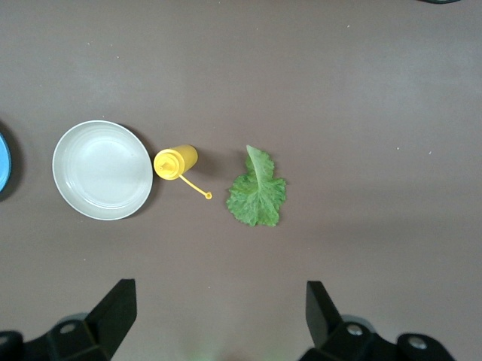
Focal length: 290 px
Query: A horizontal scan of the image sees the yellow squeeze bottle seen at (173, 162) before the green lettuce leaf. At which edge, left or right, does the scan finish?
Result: right
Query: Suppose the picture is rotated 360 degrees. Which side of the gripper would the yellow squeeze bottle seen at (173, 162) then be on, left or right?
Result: left
